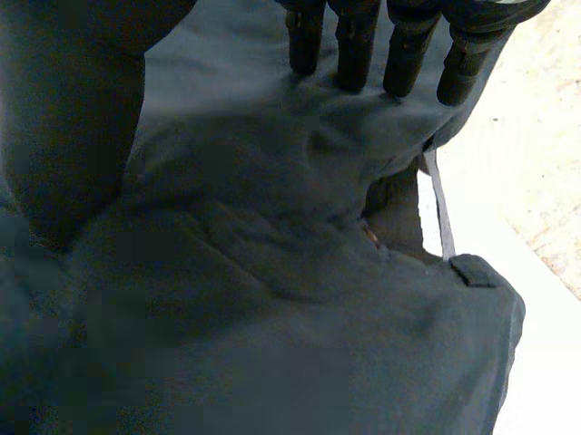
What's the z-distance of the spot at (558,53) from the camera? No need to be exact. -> 562 mm
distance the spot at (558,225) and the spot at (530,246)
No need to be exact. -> 51 mm
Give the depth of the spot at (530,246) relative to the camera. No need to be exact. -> 573 mm
